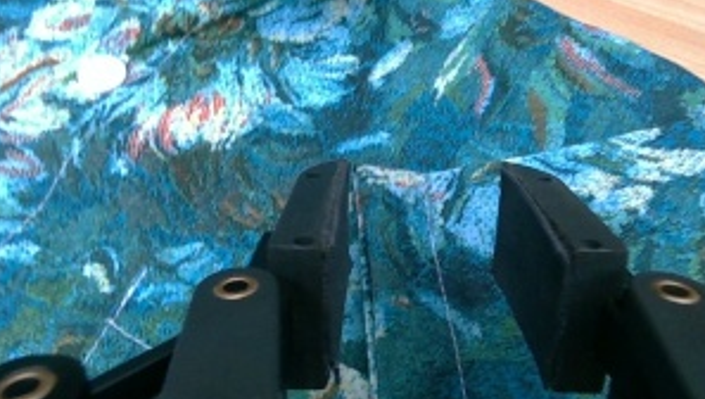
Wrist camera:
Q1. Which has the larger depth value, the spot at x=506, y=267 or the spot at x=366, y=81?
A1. the spot at x=366, y=81

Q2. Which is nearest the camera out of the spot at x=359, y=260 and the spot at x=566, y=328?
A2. the spot at x=566, y=328

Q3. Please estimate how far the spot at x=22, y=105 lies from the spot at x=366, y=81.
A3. 94 mm

